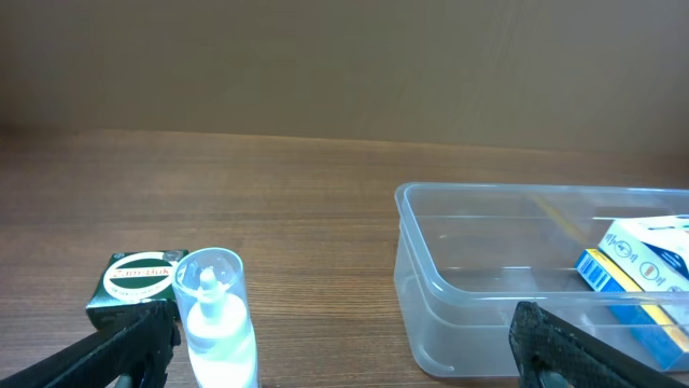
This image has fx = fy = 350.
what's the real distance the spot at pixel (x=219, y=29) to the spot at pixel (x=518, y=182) 50.6 centimeters.
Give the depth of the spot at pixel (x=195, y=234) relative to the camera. 37.8 centimeters.
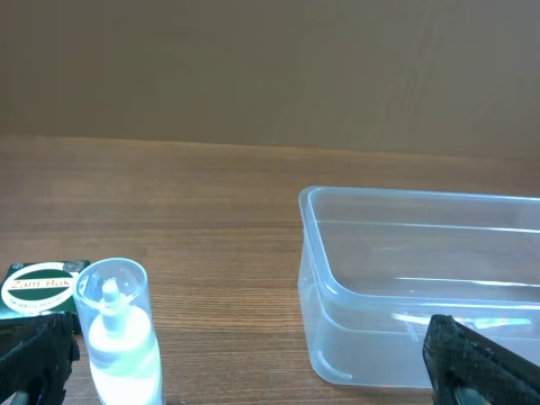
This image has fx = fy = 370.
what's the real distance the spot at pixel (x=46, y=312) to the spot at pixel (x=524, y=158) 77.7 centimeters.
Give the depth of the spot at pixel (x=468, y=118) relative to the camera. 63.1 centimeters.
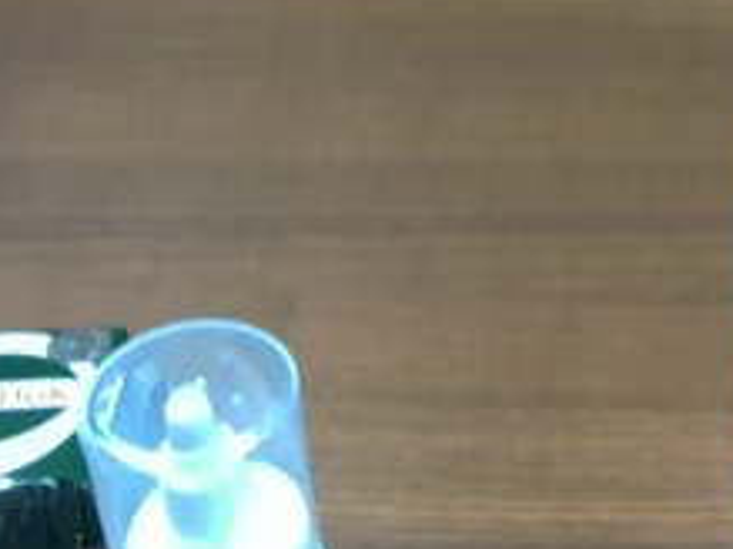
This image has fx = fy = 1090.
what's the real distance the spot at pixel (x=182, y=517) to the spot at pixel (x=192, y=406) 1.5 centimeters.
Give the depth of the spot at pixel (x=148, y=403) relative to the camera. 17.2 centimeters.
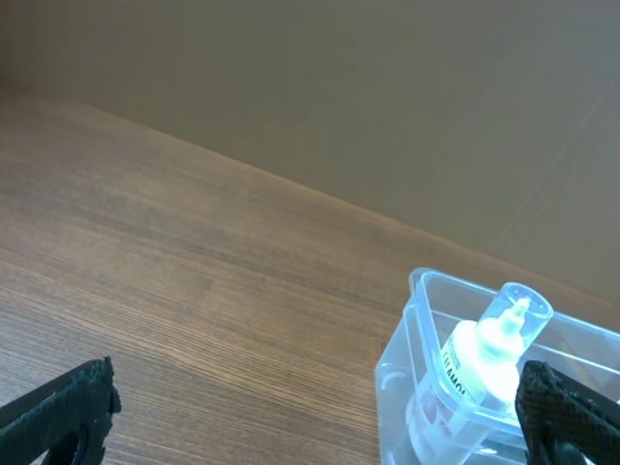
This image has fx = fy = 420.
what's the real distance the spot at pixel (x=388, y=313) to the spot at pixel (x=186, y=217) 23.3 centimeters.
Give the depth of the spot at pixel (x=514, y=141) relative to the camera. 55.2 centimeters.
